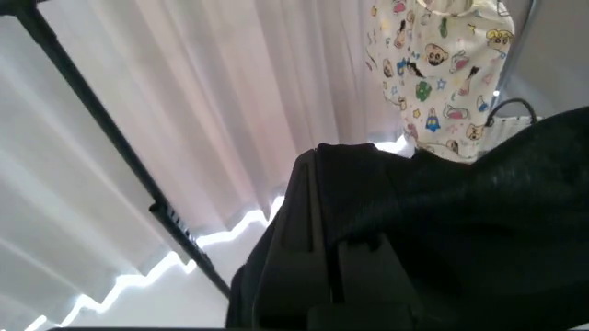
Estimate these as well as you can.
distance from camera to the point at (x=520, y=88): 1.6 m.
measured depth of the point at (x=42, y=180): 0.9 m.
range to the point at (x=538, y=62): 1.5 m.
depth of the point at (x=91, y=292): 1.3 m.
